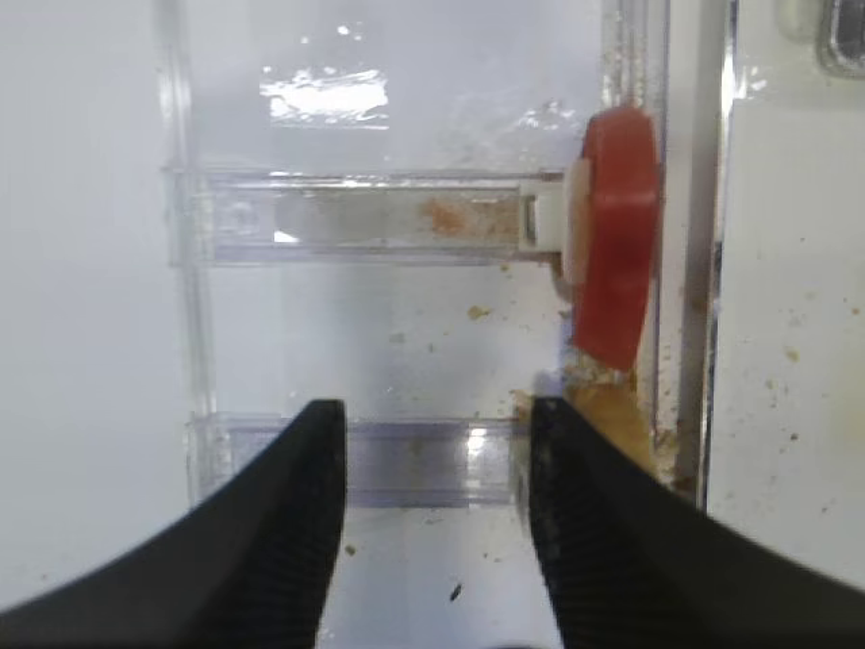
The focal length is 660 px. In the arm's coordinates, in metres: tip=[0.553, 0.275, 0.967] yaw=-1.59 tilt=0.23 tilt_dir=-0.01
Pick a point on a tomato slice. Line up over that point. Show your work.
Tomato slice: at (623, 212)
Spot straight below the gripper: (433, 311)
Gap right in the image: about 0.051 m
Gap up in the image: about 0.041 m
Image right, in the arm's axes = (cos(yaw), sin(yaw)) = (cos(-1.59), sin(-1.59)) = (-0.019, -1.000)
Image up, in the arm's axes = (-sin(yaw), cos(yaw)) = (1.000, -0.019)
Move = gap right * image right + gap up * image up = 0.051 * (-0.019, -1.000) + 0.041 * (1.000, -0.019) = (0.040, -0.052) m
New position = tip + move = (0.553, 0.275) + (0.040, -0.052) = (0.593, 0.223) m
Length of the move = sqrt(0.040^2 + (-0.052)^2) = 0.066 m
Already lined up (within 0.02 m)? 0.066 >= 0.02, so no
